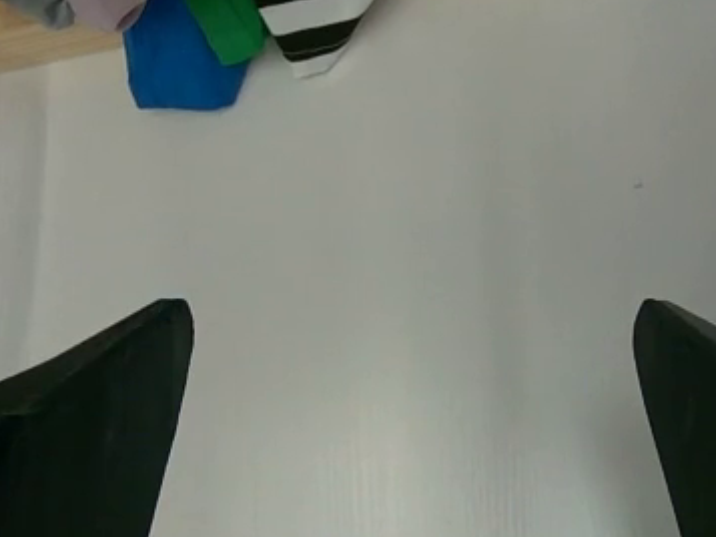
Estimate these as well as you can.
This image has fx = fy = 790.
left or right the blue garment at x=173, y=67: left
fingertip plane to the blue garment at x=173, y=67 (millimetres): 310
